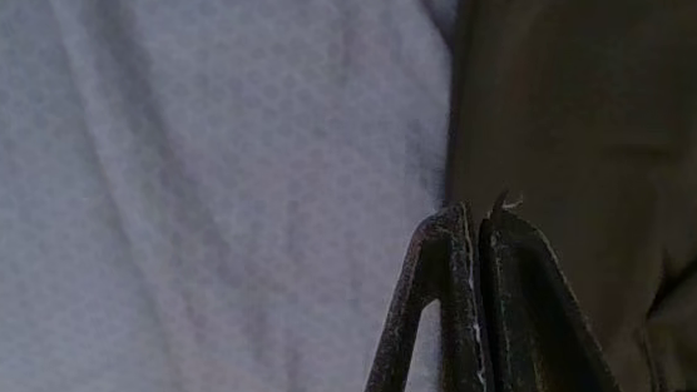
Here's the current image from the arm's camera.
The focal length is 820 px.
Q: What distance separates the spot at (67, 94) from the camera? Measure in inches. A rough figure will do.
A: About 11 in.
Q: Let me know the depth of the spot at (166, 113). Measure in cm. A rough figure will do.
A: About 29 cm.
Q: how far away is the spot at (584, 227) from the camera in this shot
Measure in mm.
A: About 324 mm.
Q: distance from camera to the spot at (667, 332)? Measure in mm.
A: About 348 mm.
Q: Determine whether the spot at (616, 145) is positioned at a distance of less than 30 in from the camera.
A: Yes.
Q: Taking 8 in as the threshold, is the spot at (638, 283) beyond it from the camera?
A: Yes.
